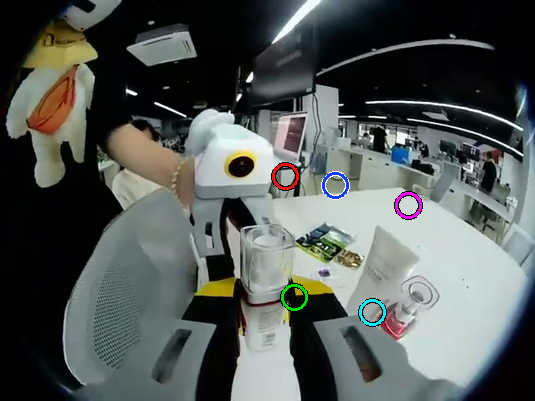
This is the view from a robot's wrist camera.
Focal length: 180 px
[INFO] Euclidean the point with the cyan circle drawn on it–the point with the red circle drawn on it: 2309 millimeters
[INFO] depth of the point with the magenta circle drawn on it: 662 millimeters
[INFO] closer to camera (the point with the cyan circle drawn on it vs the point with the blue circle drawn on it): the point with the cyan circle drawn on it
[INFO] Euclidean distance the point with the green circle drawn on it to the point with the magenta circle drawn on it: 907 millimeters
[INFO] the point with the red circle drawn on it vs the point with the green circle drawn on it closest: the point with the green circle drawn on it
